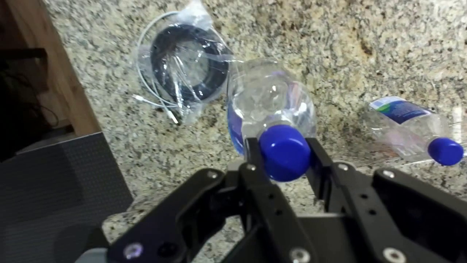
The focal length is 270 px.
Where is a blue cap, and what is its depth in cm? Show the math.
Location: (286, 151)
Endpoints: (279, 125), (292, 180)
Size in the image = √((292 - 279)² + (180 - 125)²) = 57 px
True size ≈ 3.3 cm
Distance from the camera = focal length × true size / size in the image = 270 × 3.3 / 57 = 15.6 cm
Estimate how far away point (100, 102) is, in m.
0.499
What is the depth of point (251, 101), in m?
0.188
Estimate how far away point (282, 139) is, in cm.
14.6
